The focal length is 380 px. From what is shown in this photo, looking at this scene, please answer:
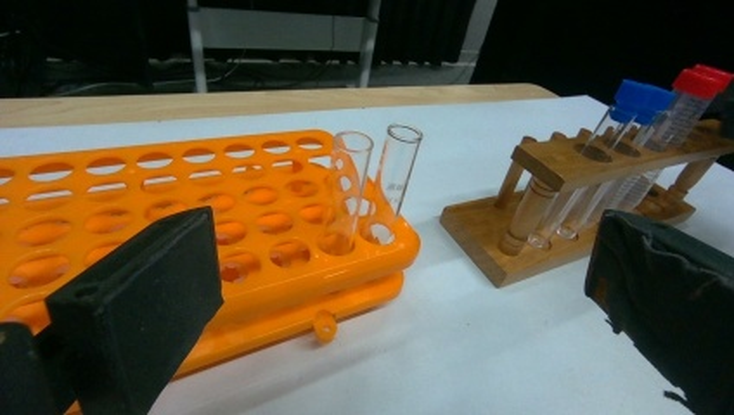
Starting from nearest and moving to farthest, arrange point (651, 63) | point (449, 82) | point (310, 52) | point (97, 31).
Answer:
1. point (651, 63)
2. point (97, 31)
3. point (310, 52)
4. point (449, 82)

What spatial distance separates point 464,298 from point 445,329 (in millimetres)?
28

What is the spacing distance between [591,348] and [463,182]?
0.161 meters

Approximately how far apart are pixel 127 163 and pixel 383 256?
0.144 m

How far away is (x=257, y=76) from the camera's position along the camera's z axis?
1934 millimetres

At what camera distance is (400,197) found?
17.4 cm

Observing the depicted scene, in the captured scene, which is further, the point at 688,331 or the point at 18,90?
the point at 18,90

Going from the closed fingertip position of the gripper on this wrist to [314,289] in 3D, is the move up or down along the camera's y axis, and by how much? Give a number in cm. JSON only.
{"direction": "down", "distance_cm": 2.8}

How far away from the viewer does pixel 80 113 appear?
0.344 m

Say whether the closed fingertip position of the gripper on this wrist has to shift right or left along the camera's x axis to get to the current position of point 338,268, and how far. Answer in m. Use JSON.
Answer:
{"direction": "left", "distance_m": 0.022}

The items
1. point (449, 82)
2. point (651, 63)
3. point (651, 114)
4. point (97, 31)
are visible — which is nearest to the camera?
point (651, 114)

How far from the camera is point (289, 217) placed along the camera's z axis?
0.614 feet

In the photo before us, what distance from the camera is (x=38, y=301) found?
0.433 ft

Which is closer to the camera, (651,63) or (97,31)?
(651,63)

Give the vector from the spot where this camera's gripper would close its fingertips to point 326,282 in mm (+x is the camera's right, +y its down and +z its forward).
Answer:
(-27, 25, 52)

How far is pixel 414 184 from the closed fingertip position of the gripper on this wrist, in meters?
0.206

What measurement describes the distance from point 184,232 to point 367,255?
11.0cm

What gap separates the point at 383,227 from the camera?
0.597 feet

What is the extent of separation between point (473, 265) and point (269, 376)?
0.146 metres

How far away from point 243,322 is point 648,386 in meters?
0.214

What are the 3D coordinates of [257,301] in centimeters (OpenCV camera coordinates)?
(-4.4, 3.8, 15.1)

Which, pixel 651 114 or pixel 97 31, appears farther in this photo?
pixel 97 31

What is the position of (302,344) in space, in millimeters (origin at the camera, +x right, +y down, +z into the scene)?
(-32, 68, 186)

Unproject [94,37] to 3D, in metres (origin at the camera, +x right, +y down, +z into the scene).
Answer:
(-1.026, -0.644, 1.402)

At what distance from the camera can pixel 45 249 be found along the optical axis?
0.481ft

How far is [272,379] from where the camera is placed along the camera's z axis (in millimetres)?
171

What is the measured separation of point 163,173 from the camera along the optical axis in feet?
0.644
